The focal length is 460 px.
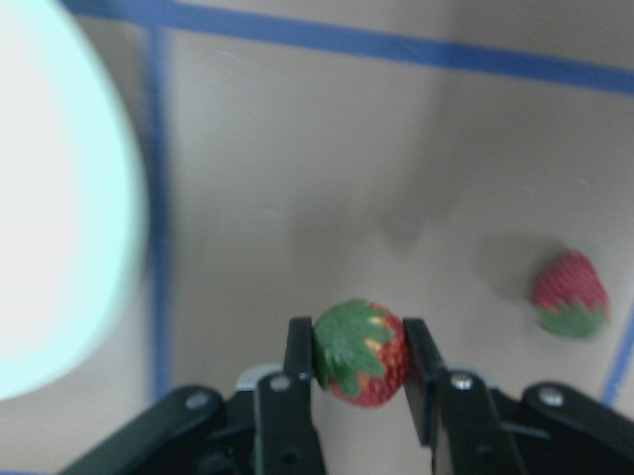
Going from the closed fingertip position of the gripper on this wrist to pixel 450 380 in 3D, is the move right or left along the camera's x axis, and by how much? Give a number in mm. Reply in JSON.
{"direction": "right", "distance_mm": 19}

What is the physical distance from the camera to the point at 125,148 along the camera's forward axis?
0.563ft

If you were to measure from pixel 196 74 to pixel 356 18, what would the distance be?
0.066 metres

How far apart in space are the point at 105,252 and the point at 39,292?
4.1 centimetres

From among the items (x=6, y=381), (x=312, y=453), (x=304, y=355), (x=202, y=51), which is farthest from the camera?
(x=6, y=381)

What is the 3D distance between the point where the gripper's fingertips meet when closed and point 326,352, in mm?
26

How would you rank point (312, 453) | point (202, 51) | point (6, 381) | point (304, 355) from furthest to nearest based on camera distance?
1. point (6, 381)
2. point (202, 51)
3. point (304, 355)
4. point (312, 453)

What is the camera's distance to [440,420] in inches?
3.95

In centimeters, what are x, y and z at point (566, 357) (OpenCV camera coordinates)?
(12.6, 6.4, 24.1)

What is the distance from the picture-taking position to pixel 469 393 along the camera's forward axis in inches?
4.19

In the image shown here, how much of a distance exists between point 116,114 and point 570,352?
0.240m

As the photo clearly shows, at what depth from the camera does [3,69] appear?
0.562ft

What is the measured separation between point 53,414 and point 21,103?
0.503 ft

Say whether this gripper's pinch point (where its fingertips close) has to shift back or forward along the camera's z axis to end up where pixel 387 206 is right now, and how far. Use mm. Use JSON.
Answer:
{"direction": "forward", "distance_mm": 47}

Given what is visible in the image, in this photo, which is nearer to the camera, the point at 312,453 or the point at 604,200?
the point at 312,453

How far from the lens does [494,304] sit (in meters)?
0.227

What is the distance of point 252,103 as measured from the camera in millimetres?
188

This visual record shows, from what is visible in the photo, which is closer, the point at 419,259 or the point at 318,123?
the point at 318,123

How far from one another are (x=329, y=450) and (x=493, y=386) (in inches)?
6.36

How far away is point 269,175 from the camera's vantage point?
0.199m

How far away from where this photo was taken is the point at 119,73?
0.181 m

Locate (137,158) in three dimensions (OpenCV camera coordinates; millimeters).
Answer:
(-78, -32, 191)

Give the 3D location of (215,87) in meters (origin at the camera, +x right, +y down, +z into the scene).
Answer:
(-0.044, -0.060, 0.185)

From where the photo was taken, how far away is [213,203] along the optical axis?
0.201 m

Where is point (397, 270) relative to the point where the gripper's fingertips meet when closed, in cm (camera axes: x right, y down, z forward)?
(2.3, -2.2, 5.8)

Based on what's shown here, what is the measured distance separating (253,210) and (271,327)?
0.059 meters

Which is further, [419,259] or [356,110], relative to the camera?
[419,259]
